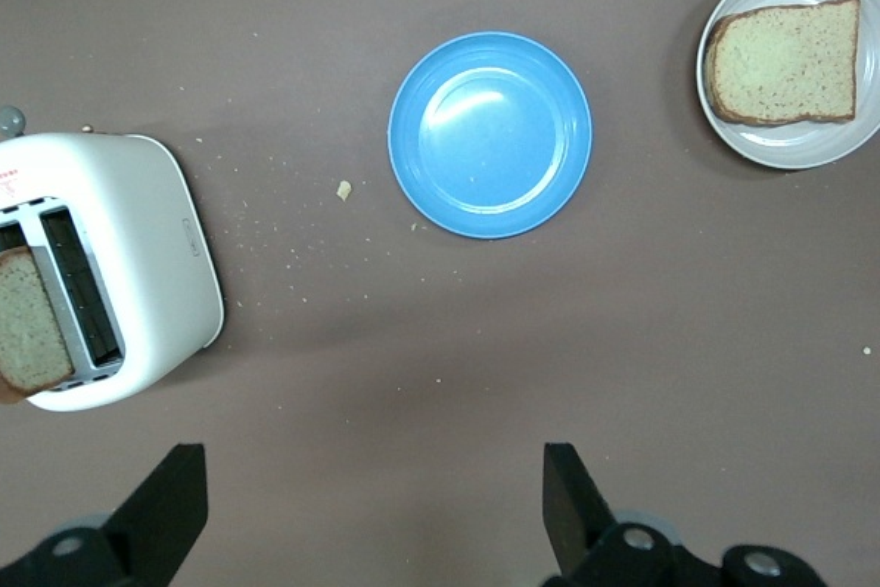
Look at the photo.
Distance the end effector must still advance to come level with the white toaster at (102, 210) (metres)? 0.281 metres
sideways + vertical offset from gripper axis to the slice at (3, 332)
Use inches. Left: 10.9 inches and down: 0.9 inches
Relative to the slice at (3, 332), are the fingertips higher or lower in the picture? Lower
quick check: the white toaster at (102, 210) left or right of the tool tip Left
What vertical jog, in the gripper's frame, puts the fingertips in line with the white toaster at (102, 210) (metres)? Up: 0.060 metres
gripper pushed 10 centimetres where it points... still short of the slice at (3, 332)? Yes
